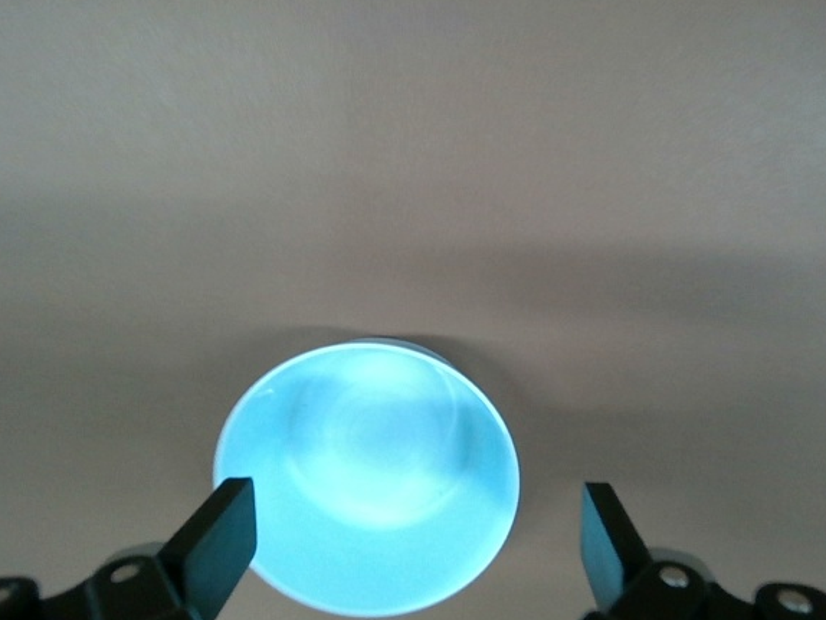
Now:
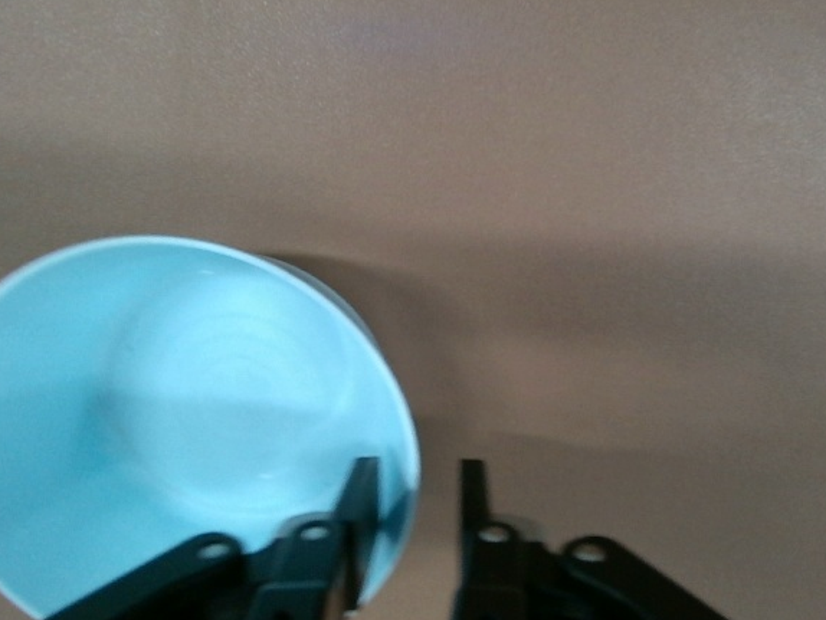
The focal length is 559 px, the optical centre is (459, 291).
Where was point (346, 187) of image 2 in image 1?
[447, 291]
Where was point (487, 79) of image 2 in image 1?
[538, 215]
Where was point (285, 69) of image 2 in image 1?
[405, 218]
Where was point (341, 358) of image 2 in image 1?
[449, 404]
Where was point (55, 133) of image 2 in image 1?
[254, 269]
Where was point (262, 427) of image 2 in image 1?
[396, 455]
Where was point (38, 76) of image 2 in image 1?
[244, 234]
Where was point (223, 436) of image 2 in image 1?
[369, 462]
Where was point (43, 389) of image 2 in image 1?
[260, 439]
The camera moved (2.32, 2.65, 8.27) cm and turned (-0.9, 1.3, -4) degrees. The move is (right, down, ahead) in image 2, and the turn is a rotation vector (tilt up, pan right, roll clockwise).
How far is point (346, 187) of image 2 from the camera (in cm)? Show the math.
In image 1: (447, 291)
Lens distortion: small
With the camera's turn undone = (447, 291) rotated by (0.9, -1.3, 4) degrees = (435, 281)
Shift in y = 281 - 187 = 94 px
Pixels from centre = 281 - 291 = -10 px
Depth = (focal length * move down - pixels from centre * move ahead) / shift = (559 * 2.65 - (-10) * 8.27) / 94 = (1481.35 - (-82.7)) / 94 = 1564.05 / 94 = 16.6 cm
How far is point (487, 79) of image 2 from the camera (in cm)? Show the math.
In image 1: (538, 215)
Lens distortion: small
With the camera's turn undone = (538, 215) rotated by (0.9, -1.3, 4) degrees = (531, 212)
Shift in y = 212 - 79 = 133 px
Pixels from centre = 212 - 291 = -79 px
Depth = (focal length * move down - pixels from centre * move ahead) / shift = (559 * 2.65 - (-79) * 8.27) / 133 = (1481.35 - (-653.33)) / 133 = 2134.68 / 133 = 16.1 cm
